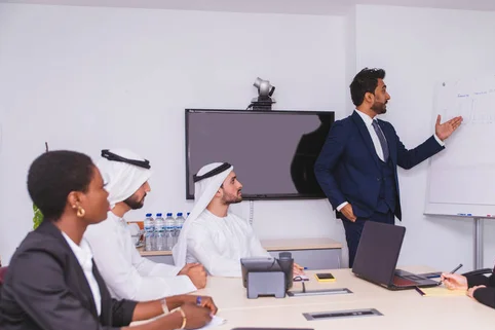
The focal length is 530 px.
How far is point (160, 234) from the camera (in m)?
4.19
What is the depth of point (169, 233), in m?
4.22
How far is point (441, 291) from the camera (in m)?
2.33
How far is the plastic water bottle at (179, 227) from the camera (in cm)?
431.1
